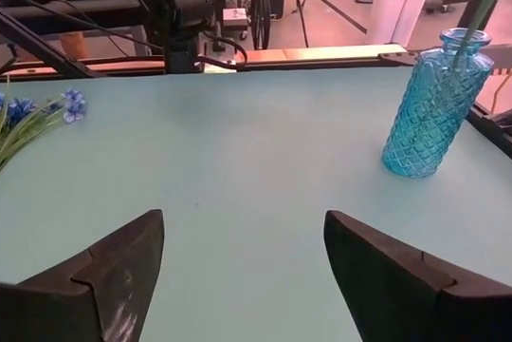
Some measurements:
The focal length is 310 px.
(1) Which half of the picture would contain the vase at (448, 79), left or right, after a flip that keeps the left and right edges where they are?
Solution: right
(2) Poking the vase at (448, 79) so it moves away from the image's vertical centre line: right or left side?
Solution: left
